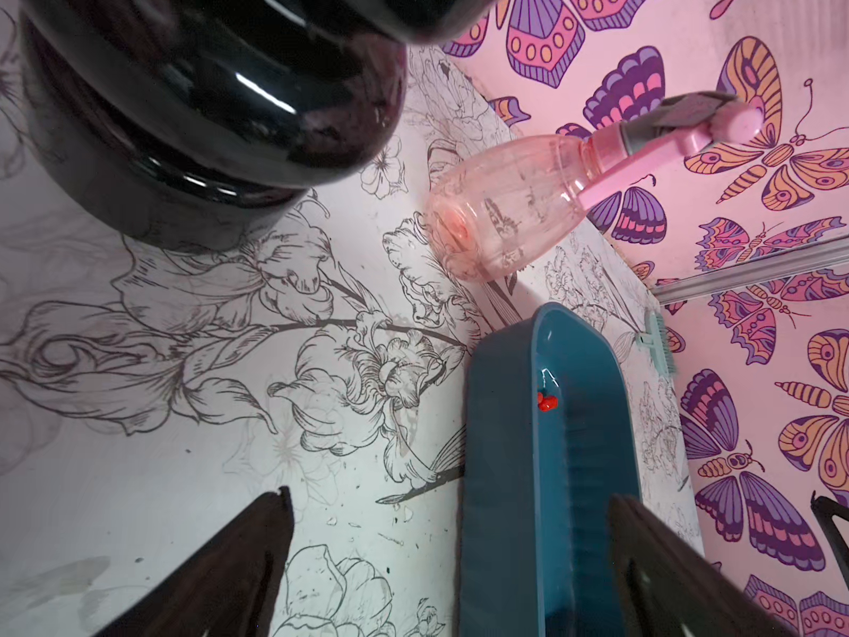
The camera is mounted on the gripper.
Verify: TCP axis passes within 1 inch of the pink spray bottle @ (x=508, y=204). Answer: no
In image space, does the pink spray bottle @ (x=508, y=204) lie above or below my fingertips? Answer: above
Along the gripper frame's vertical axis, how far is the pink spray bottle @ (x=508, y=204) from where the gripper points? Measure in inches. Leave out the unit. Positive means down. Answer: -1.7
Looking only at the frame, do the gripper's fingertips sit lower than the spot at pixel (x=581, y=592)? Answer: no
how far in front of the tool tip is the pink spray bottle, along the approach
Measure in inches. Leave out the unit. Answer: 6.6
